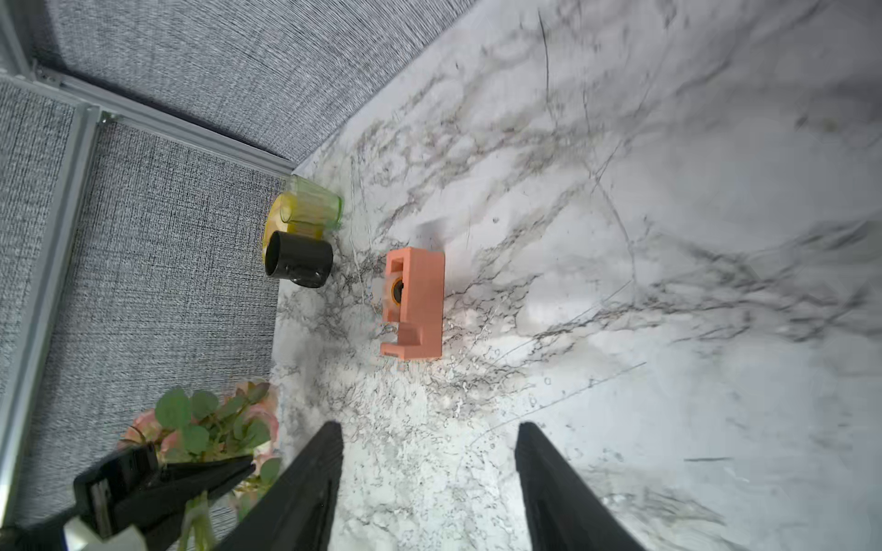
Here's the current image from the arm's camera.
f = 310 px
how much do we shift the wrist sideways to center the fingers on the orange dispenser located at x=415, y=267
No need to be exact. 2 centimeters to the left.
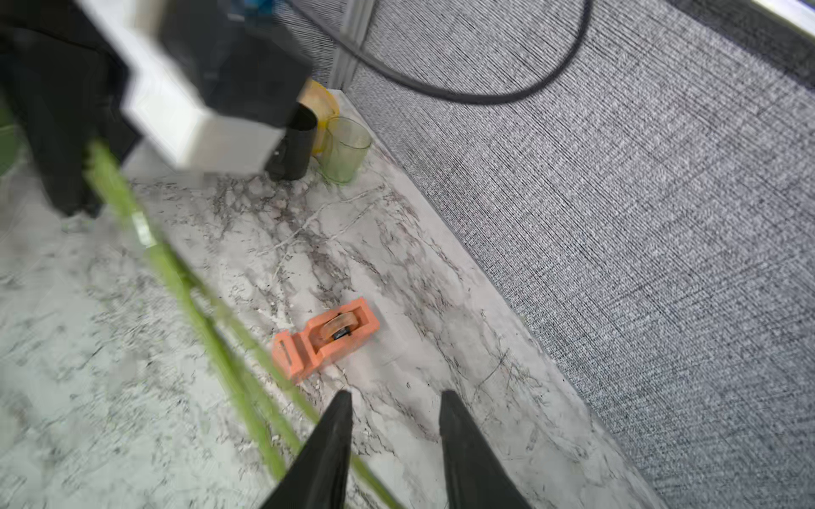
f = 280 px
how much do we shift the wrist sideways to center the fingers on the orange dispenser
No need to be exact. 7 centimeters to the left.
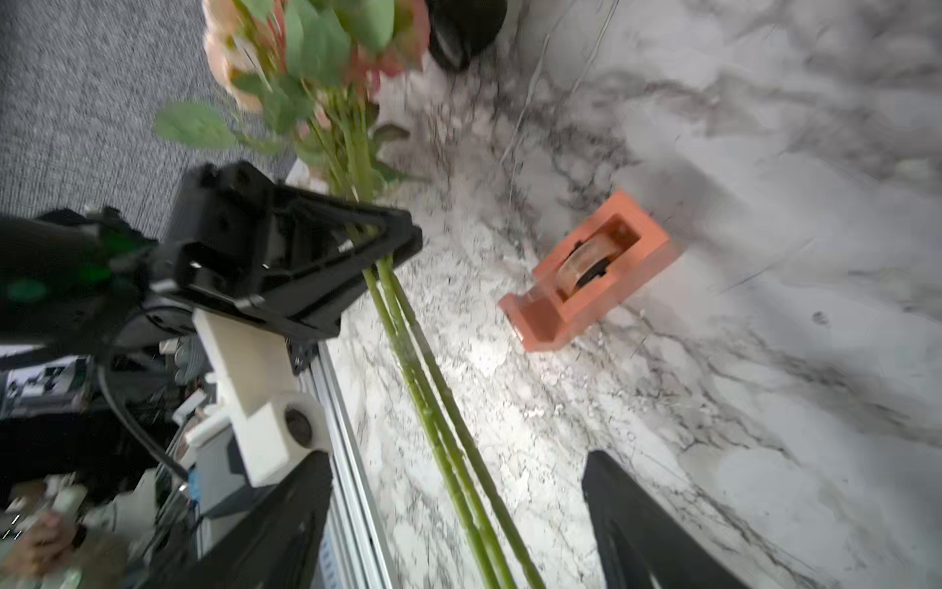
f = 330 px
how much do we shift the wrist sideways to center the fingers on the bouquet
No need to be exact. 10 centimeters to the left.
